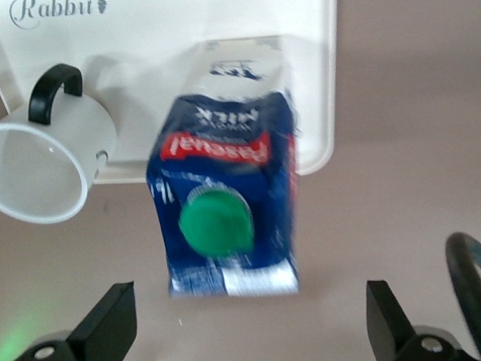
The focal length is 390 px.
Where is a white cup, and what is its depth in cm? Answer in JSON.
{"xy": [34, 162], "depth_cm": 35.1}
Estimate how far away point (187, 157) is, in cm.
18.8
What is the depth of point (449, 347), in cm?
10.3
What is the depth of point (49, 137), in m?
0.29
